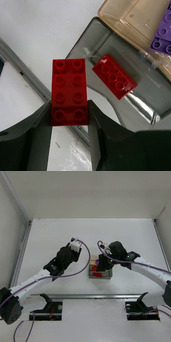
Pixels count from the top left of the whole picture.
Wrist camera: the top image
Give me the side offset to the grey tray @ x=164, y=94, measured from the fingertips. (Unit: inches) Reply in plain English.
Measured left/right from the fingertips, the grey tray @ x=164, y=94 sits 5.1 in right.
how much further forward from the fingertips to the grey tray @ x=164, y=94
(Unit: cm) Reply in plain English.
The axial distance from the jaws to the grey tray @ x=164, y=94 is 4.6 cm.
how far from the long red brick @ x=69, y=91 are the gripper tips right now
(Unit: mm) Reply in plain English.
Straight-line range from the fingertips to the long red brick @ x=69, y=91: 17 mm.
